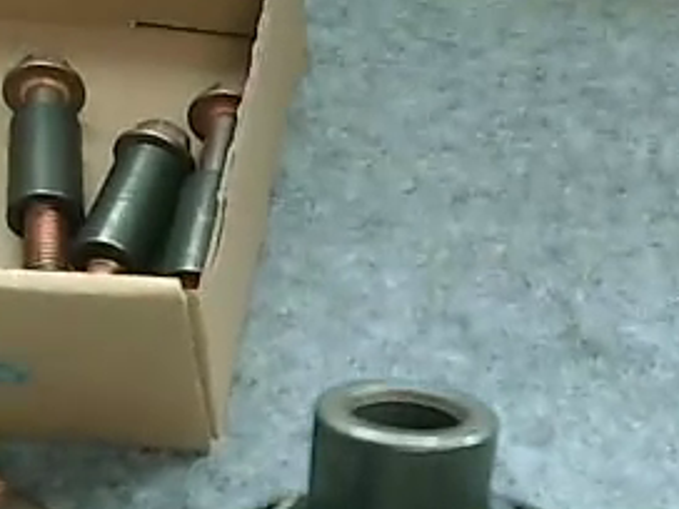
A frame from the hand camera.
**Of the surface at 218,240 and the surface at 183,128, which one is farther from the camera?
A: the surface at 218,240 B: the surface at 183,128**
B

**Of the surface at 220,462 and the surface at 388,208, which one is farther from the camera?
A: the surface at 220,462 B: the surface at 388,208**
B

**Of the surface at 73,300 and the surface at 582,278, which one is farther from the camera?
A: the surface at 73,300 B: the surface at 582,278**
B

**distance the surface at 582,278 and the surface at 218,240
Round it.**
4 inches

